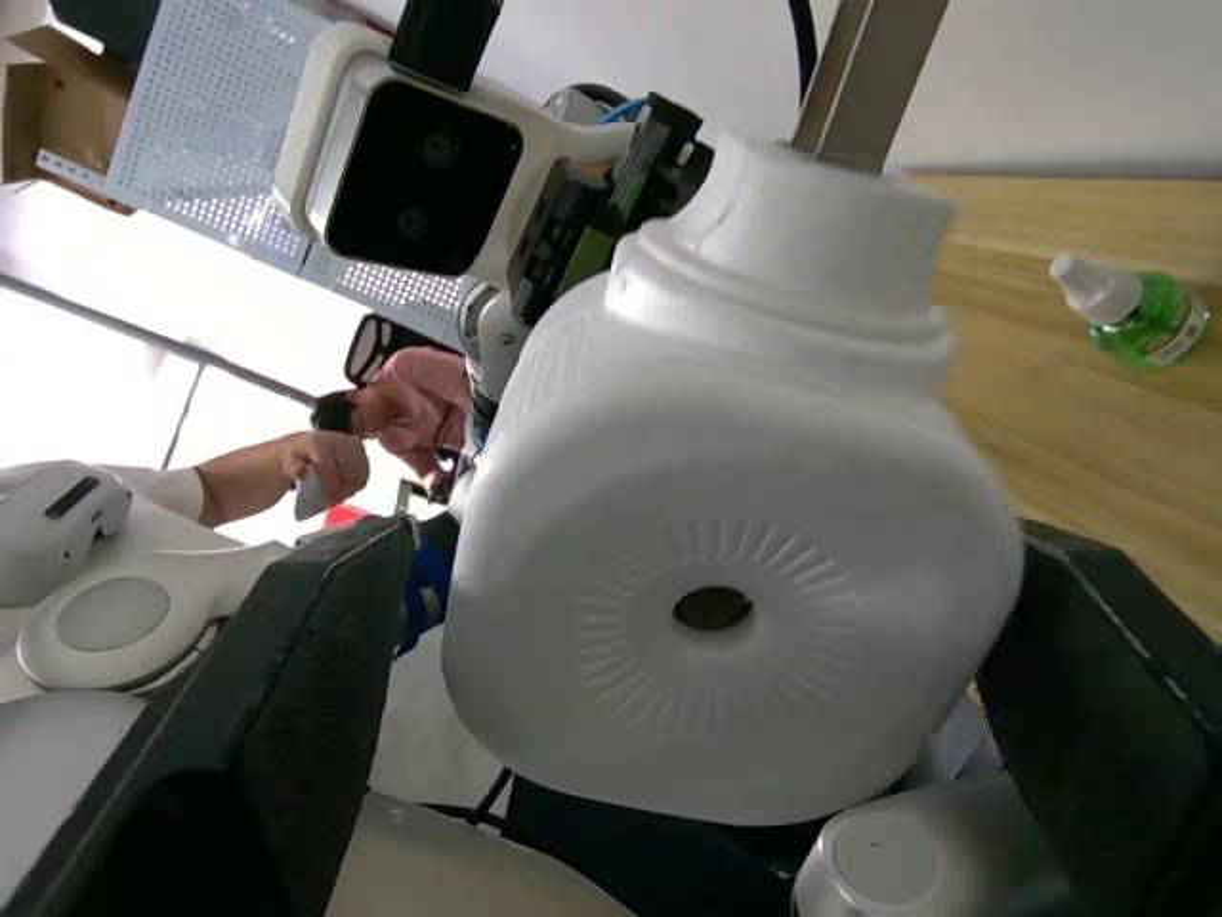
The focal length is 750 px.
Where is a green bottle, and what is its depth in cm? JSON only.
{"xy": [1148, 319], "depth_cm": 34.2}
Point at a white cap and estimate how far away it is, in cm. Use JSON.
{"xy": [1100, 291], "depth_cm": 34.3}
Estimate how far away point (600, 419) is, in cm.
6.7
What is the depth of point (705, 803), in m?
0.097
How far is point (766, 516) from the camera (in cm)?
7.1
